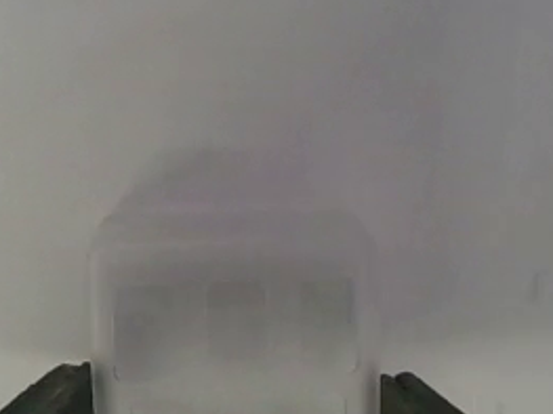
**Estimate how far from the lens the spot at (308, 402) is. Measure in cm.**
Around 15.9 centimetres.

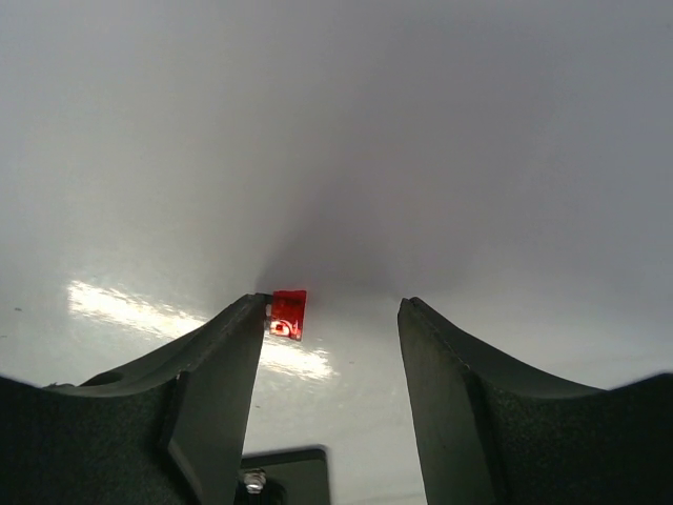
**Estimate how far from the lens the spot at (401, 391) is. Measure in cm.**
Around 17.2 centimetres.

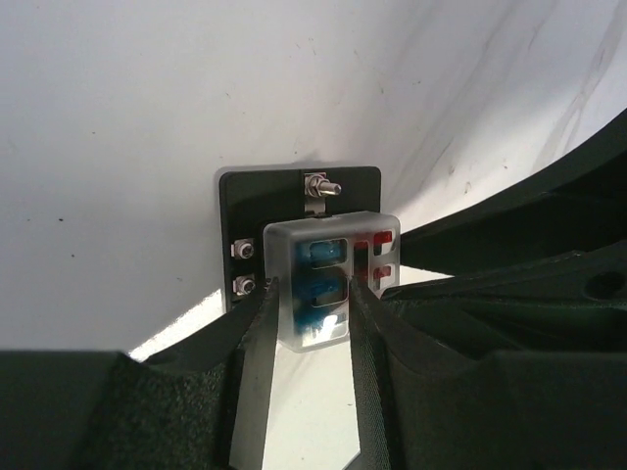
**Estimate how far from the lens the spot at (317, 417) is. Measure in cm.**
Around 20.4 centimetres.

